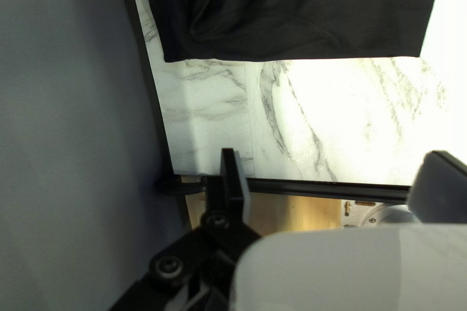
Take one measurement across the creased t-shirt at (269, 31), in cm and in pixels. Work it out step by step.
Actual size ~ 34.0 cm
Endpoints: (158, 31), (425, 31)
Apparent size = 425 - 158 = 267 px
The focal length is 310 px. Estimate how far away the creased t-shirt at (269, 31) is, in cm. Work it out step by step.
Depth = focal length * actual size / apparent size = 310 * 34.0 / 267 = 39.5 cm
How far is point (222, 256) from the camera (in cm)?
9.7
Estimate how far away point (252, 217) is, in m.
0.593
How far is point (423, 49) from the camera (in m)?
0.367
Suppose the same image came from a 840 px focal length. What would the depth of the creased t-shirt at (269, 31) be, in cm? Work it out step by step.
Depth = focal length * actual size / apparent size = 840 * 34.0 / 267 = 107.0 cm
